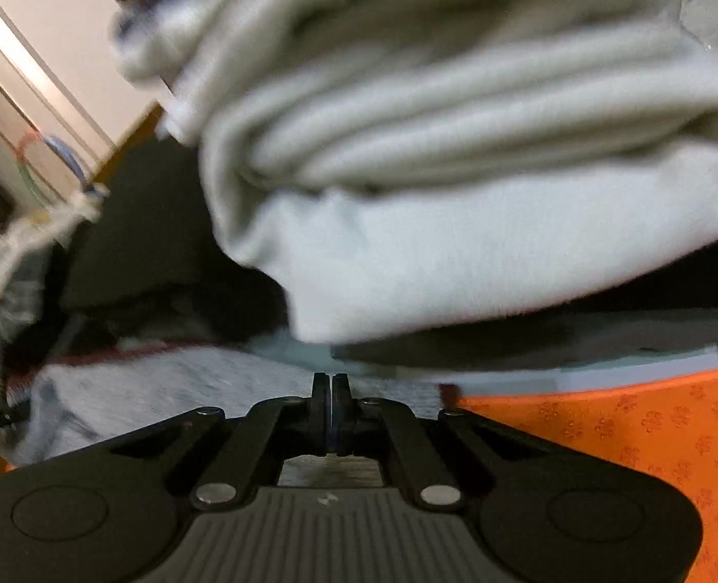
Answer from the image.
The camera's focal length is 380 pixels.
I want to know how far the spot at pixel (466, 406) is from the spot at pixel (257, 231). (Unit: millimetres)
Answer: 140
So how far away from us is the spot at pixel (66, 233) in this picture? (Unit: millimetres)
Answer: 374
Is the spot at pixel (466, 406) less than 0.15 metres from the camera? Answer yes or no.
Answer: No.
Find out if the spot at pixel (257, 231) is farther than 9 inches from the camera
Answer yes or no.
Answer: No.
